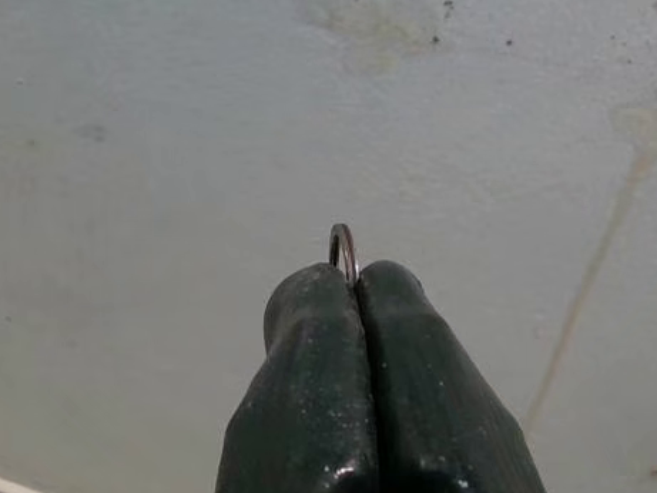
Input: Camera-to-spot at pixel (597,265) range? Answer in a sentence.
Output: In this image, the depth of the spot at pixel (597,265) is roughly 50.4 cm.
Input: Give the depth of the spot at pixel (519,304) relative to the camera. Answer in a sentence.
Output: From where the picture was taken, the spot at pixel (519,304) is about 53.3 cm away.
Input: what depth is the spot at pixel (579,374) at
Answer in a sentence.
Output: The image puts the spot at pixel (579,374) at a depth of 55.0 cm.
Input: Depth estimate for the spot at pixel (580,381), please. Answer in a sentence.
Output: Along the camera's viewing axis, the spot at pixel (580,381) is 55.4 cm out.
Input: Estimate depth: the spot at pixel (54,17). Tell me briefly.
Output: The depth of the spot at pixel (54,17) is 50.5 cm.
